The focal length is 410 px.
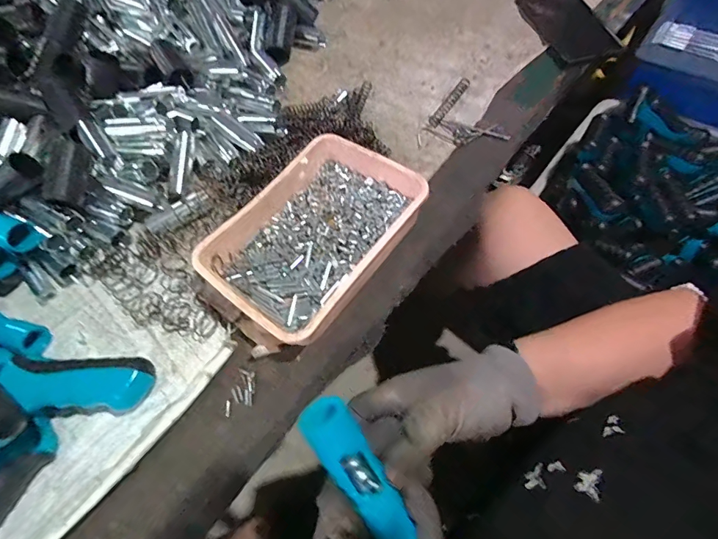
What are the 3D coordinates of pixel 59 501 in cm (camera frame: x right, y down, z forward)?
(-22.6, 17.5, 30.8)

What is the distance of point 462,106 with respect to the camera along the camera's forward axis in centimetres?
48.7

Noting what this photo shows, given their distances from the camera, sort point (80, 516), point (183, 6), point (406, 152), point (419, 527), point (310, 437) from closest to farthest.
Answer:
point (310, 437) → point (419, 527) → point (80, 516) → point (406, 152) → point (183, 6)

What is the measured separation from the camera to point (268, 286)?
38.3 cm

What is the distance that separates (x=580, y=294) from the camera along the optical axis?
49.3 cm

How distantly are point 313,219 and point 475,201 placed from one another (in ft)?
0.570

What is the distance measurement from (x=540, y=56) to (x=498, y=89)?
0.091m

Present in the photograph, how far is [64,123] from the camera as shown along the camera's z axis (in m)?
0.462

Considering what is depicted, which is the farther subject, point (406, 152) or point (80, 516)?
point (406, 152)

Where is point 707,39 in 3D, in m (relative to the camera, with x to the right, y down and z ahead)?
(0.789, -0.521, 0.924)

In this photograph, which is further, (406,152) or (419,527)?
(406,152)

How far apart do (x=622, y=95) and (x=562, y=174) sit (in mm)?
261

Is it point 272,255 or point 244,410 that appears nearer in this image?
point 244,410

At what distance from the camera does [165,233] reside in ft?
1.408

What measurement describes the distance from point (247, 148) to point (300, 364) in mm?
265

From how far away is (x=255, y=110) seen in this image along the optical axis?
50.7 cm

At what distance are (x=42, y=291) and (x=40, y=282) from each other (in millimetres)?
11

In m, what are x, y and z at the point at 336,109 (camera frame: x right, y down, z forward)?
(-0.027, -0.190, 0.487)

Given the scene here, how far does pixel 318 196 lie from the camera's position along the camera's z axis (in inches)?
17.14

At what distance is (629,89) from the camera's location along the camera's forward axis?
2.575ft

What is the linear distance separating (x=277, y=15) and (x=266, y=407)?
1.691 feet

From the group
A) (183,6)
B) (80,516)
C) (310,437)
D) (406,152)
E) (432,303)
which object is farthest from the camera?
(432,303)

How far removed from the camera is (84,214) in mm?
427
